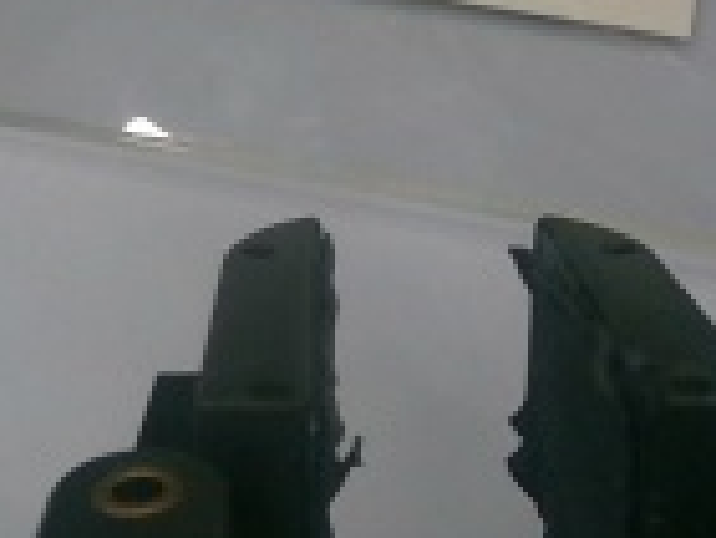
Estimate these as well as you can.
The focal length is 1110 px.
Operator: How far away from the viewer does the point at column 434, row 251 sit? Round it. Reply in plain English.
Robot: Estimated at 0.18 m.
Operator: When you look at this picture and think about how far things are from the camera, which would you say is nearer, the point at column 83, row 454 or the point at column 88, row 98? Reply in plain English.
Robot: That would be the point at column 83, row 454.
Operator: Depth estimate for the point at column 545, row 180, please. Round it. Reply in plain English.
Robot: I'd say 0.19 m.
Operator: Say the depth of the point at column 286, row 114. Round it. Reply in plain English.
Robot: I'd say 0.20 m.
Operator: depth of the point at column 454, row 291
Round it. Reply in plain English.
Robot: 0.18 m from the camera.
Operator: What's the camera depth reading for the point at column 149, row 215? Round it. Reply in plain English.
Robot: The camera is 0.19 m from the point at column 149, row 215.
